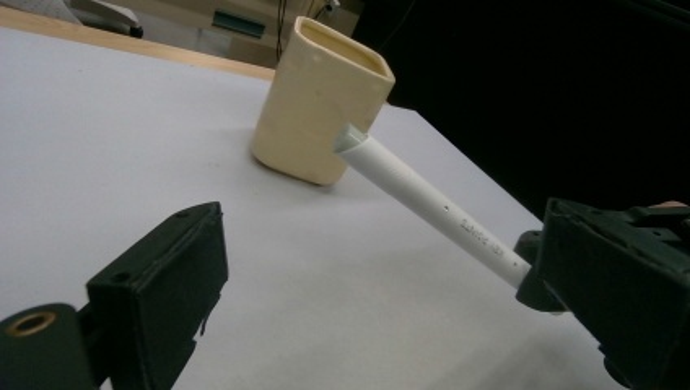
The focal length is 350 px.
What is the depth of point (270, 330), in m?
0.187
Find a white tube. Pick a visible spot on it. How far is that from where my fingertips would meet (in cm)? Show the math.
Where the fingertips would meet: pixel (375, 218), depth ≈ 11.4 cm
White tube: pixel (365, 155), depth ≈ 12.2 cm
Forward = object depth - fingertip depth = 12.2 - 11.4 = 0.8 cm
Right of the fingertips ≈ -0.3 cm
Down from the fingertips ≈ -2.1 cm
Distance = √(forward² + right² + down²) = √(0.8² + (-0.3)² + (-2.1)²) = 2.3 cm
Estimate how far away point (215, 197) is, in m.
0.245
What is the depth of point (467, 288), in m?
0.297
